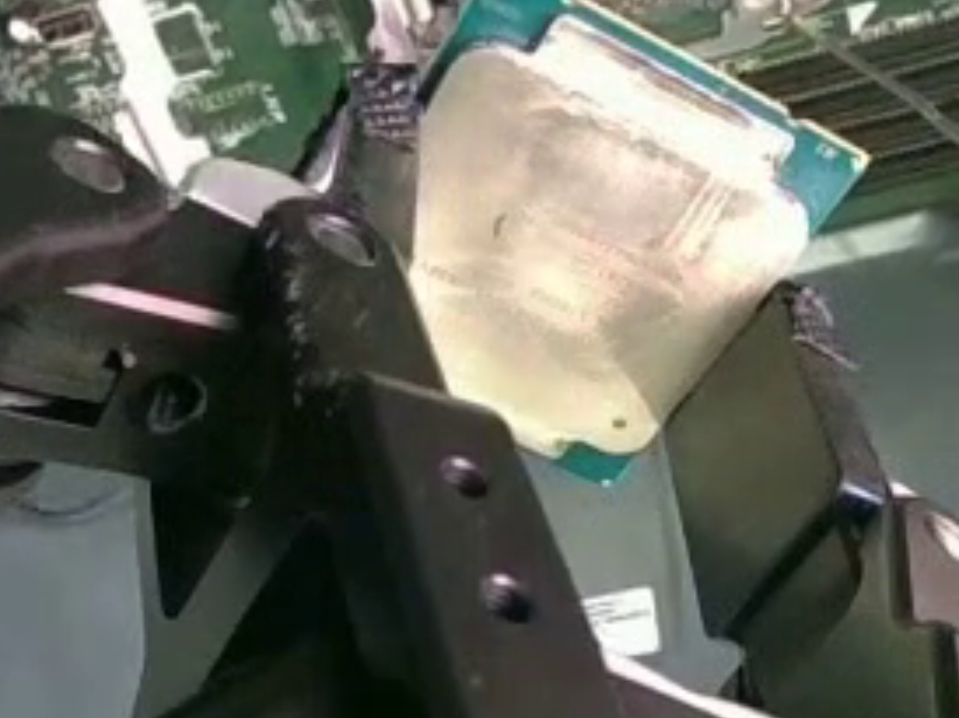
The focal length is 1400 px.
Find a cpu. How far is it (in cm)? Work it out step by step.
Pixel: (596, 257)
Edges: (417, 141), (739, 324)
Apparent size = sqrt((739 - 417)^2 + (324 - 141)^2) = 370 px
True size: about 4.0 cm
Depth = focal length * true size / apparent size = 1400 * 4.0 / 370 = 15.1 cm
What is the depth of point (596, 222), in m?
0.144
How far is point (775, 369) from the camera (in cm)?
14.3
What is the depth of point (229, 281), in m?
0.112
